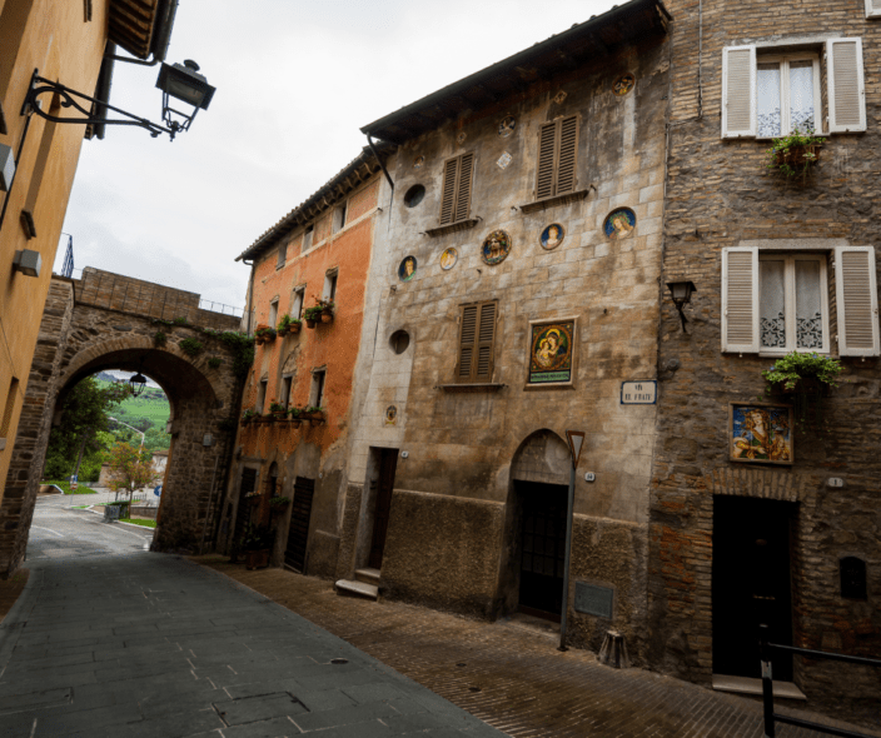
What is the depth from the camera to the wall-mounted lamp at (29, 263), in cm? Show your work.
Edges: (12, 263), (41, 263)
Real span across the line of sight ~ 28.4 cm
Apparent span = 41 - 12 = 29 px
Focal length ~ 540 px
Distance from the camera = focal length * real span / apparent span = 540 * 28.4 / 29 = 528.8 cm
